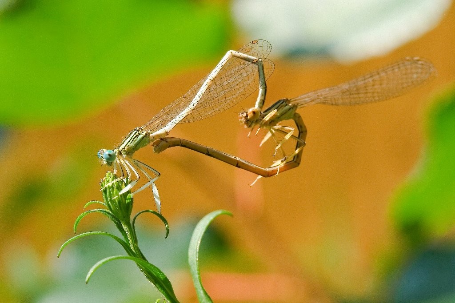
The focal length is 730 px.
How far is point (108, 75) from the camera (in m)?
0.136
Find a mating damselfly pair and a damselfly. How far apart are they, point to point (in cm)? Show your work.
Mating damselfly pair: at (239, 88), depth ≈ 11.4 cm
Damselfly: at (330, 96), depth ≈ 11.8 cm
Gap in the image plane ≈ 1.5 cm
Depth gap = 11.8 - 11.4 = 0.4 cm
Distance = √(gap in the image plane² + depth gap²) = √(1.5² + 0.4²) = 1.6 cm
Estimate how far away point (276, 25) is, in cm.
15.4
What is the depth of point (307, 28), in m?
0.150
